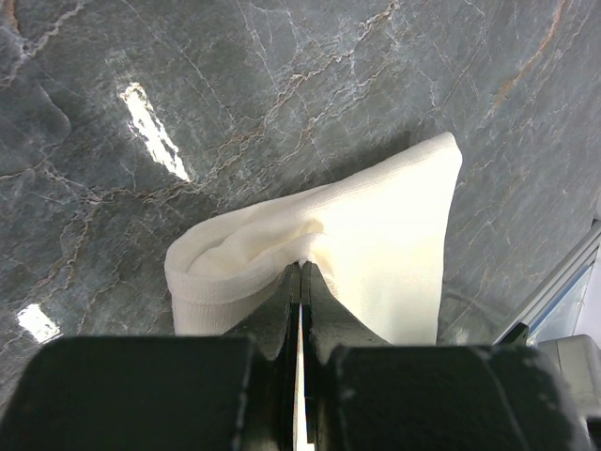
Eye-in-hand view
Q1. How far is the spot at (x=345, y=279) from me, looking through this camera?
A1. Around 20.8 centimeters

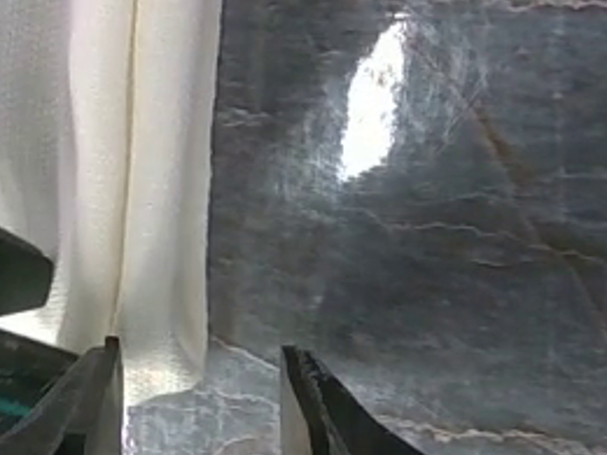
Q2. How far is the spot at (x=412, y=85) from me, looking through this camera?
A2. Around 13.4 centimeters

